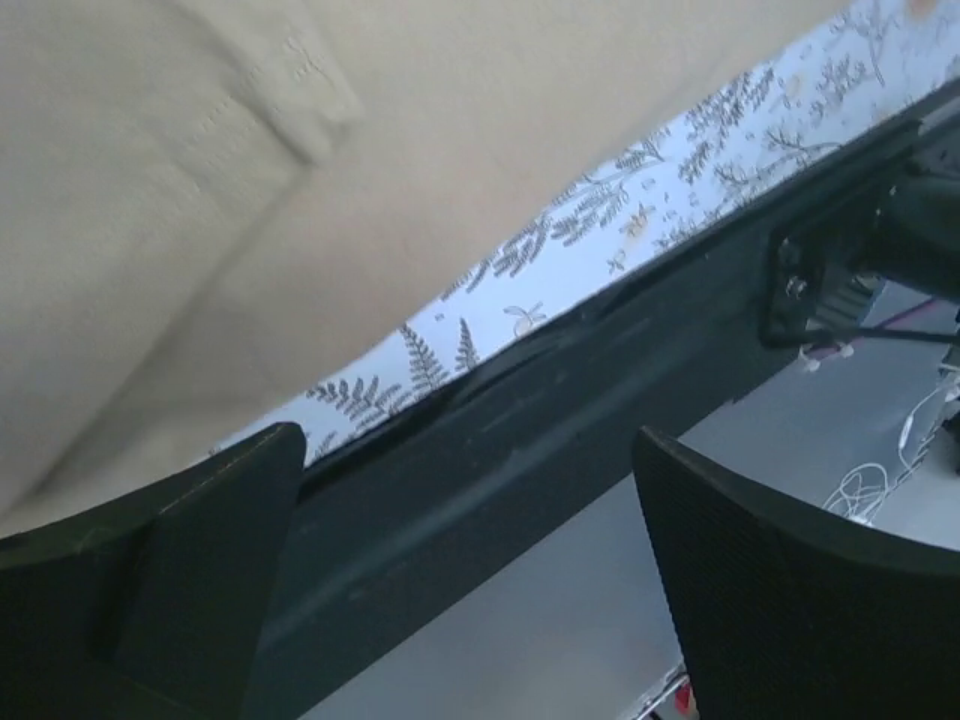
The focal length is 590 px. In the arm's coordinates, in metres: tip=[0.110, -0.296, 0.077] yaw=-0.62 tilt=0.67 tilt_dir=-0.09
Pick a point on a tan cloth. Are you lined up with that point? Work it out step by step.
Tan cloth: pixel (495, 98)
Going straight down, the gripper lands at: (359, 338)
Gap right in the image ≈ 0.050 m
Gap up in the image ≈ 0.070 m
Image right, in the arm's axes = (cos(yaw), sin(yaw)) = (cos(-0.62), sin(-0.62)) = (0.814, -0.581)
Image up, in the arm's axes = (-sin(yaw), cos(yaw)) = (0.581, 0.814)
Move = gap right × image right + gap up × image up = 0.050 × (0.814, -0.581) + 0.070 × (0.581, 0.814) = (0.081, 0.028) m
New position = tip + move = (0.110, -0.296) + (0.081, 0.028) = (0.191, -0.268) m
Distance to move = √(0.081² + 0.028²) = 0.086 m
Lined up (within 0.02 m)? 0.086 ≥ 0.02, so no
